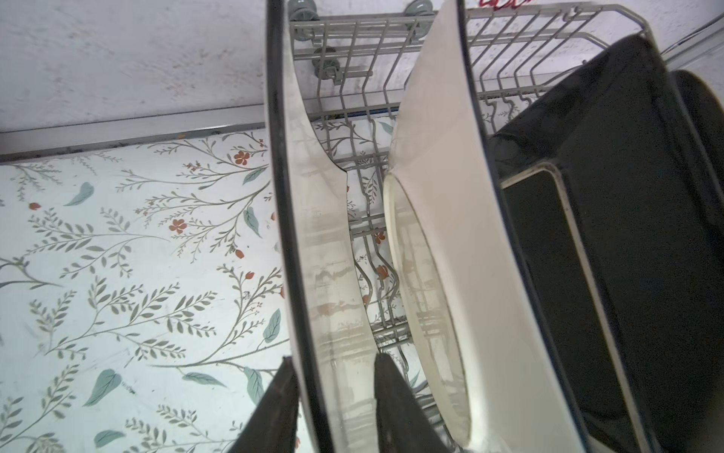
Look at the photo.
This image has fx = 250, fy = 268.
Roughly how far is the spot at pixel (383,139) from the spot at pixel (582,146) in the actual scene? 8.5 inches
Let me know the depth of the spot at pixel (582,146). 4.6 inches
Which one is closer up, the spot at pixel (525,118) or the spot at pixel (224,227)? The spot at pixel (525,118)
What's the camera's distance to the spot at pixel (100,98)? 10.0 inches
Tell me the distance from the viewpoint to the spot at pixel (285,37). 2.4 inches
